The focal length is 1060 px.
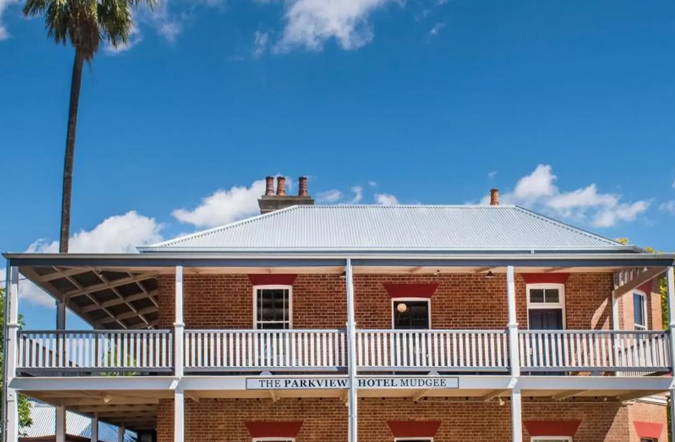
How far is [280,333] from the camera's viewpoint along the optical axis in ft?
70.1

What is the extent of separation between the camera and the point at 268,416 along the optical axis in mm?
23346

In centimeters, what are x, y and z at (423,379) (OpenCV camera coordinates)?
(170, 311, 2080)

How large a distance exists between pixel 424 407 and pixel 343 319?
267cm

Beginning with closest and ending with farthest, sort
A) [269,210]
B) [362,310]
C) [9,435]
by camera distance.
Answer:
1. [9,435]
2. [362,310]
3. [269,210]

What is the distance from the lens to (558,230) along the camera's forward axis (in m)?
25.9

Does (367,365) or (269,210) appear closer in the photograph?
(367,365)

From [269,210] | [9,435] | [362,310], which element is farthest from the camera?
[269,210]

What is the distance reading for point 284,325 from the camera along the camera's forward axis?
77.9 ft

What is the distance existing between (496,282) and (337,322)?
375cm

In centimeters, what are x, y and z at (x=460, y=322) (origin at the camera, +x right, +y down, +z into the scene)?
(277, 230, 2389)

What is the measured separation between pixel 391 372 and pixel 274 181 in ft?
28.8

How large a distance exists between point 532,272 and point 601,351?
3.24 metres

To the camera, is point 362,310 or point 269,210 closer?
point 362,310

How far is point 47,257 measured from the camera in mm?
20639

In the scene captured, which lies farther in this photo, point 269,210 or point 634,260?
point 269,210

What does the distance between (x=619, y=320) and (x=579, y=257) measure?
12.9 ft

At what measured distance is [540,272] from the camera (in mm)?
24111

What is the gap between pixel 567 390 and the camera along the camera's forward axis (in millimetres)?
21494

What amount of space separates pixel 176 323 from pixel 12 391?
3.38 metres

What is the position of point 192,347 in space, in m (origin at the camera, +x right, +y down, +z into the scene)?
(-2.93, 2.56, 21.48)

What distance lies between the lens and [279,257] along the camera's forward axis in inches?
828

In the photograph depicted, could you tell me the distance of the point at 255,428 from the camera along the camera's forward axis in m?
23.3
